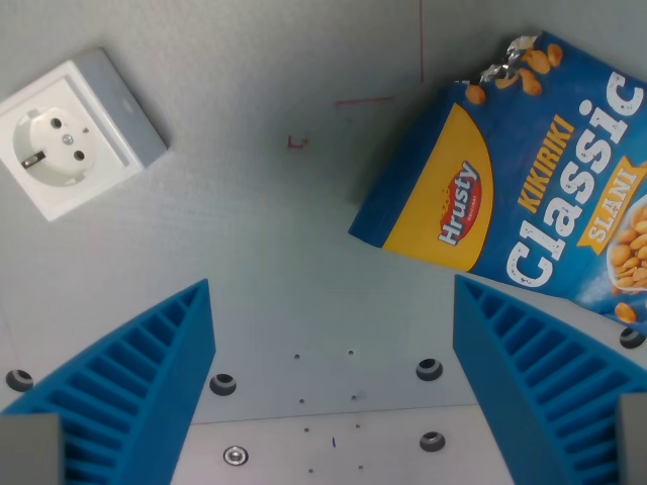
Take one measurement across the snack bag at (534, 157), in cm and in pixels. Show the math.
Real size ≈ 13.6 cm
Edges: (496, 280), (570, 45)
Apparent size = √((570 - 496)² + (280 - 45)²) = 246 px
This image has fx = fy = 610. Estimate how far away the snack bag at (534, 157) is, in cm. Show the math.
Distance = focal length · real size / apparent size = 610 · 13.6 / 246 = 33.7 cm
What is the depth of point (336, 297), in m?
0.41
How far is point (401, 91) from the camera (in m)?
0.35
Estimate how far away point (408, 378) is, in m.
0.44
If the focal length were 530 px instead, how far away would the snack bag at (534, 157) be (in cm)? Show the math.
Distance = focal length · real size / apparent size = 530 · 13.6 / 246 = 29.3 cm
